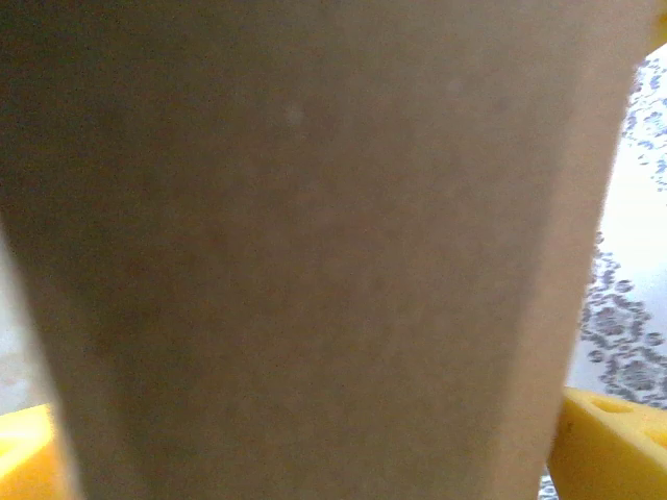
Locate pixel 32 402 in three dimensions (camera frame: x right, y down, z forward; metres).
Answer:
(-0.122, 0.060, 0.164)

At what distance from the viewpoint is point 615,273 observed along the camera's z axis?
44.8 cm

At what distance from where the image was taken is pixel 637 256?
0.439m

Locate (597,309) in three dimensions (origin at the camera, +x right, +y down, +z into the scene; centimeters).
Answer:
(29.4, 6.2, 45.2)

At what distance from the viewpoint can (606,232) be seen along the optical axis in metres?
0.460

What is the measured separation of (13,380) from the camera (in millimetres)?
162

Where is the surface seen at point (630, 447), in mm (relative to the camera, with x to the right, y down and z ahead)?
(48, 32, 66)

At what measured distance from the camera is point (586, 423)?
0.253ft

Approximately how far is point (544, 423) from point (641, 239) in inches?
18.48

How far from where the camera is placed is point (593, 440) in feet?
0.246

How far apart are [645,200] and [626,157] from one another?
0.053m

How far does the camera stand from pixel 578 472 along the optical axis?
0.261ft

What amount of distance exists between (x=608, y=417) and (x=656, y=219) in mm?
472

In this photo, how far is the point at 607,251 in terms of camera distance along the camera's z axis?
1.496ft

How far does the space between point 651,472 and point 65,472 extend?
95 mm

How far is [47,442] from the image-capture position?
0.222 feet
